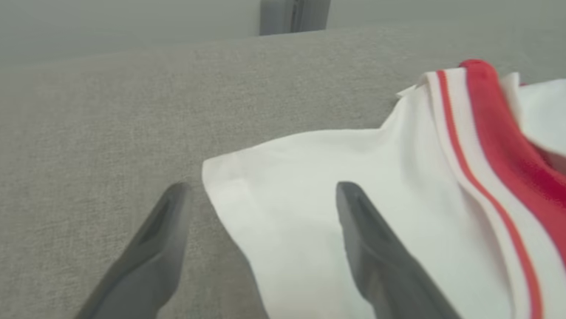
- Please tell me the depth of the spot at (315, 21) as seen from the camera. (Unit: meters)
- Seen from the camera, the spot at (315, 21) lies at a depth of 0.585 m.
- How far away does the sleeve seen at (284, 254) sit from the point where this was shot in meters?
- Measured from the camera, the sleeve seen at (284, 254) is 0.142 m away.
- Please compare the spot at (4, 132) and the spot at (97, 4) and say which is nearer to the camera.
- Checking the spot at (4, 132) against the spot at (97, 4), the one with less depth is the spot at (4, 132).
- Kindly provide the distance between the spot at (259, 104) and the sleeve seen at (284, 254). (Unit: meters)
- The spot at (259, 104) and the sleeve seen at (284, 254) sit about 0.100 m from each other.
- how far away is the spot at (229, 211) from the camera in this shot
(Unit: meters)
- The distance from the camera to the spot at (229, 211) is 0.153 m.
